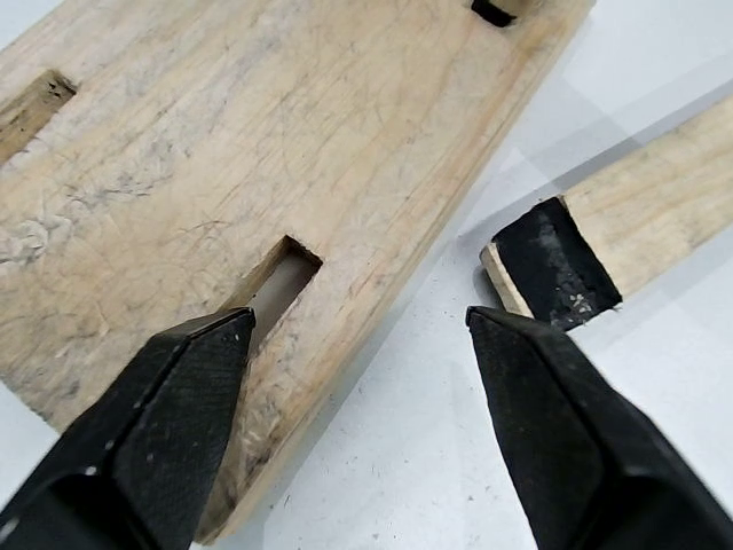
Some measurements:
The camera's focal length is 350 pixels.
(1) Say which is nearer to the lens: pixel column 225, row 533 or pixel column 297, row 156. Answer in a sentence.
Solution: In the depth comparison of pixel column 225, row 533 and pixel column 297, row 156, the closer one is pixel column 225, row 533.
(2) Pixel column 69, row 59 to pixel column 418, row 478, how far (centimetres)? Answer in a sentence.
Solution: A string stretched from pixel column 69, row 59 to pixel column 418, row 478 would measure 17.0 cm.
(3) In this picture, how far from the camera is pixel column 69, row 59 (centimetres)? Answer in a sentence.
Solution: Measured from the camera, pixel column 69, row 59 is 10.7 cm away.
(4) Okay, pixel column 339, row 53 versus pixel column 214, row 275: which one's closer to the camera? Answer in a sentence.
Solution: Between pixel column 339, row 53 and pixel column 214, row 275, the lens is nearest to pixel column 214, row 275.
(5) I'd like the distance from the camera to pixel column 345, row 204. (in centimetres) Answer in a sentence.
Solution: Measured from the camera, pixel column 345, row 204 is 10.3 cm away.
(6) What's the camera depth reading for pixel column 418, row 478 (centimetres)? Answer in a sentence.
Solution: Relative to the camera, pixel column 418, row 478 sits at a depth of 10.6 cm.
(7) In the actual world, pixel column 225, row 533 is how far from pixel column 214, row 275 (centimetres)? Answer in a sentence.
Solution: The distance from pixel column 225, row 533 to pixel column 214, row 275 is 6.4 cm.
